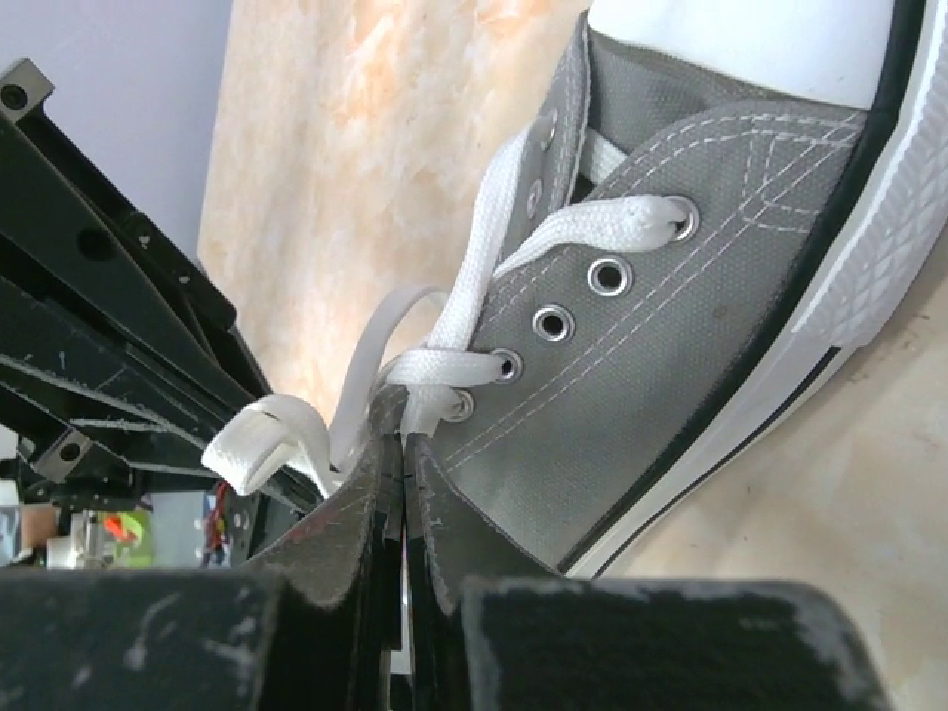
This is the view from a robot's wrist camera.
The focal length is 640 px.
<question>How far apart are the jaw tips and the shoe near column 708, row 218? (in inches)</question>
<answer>~3.2 in</answer>
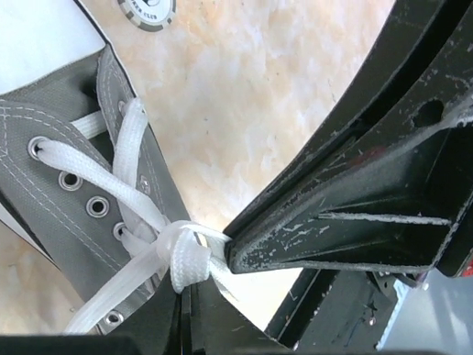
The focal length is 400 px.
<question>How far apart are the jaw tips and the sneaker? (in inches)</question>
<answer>~3.3 in</answer>
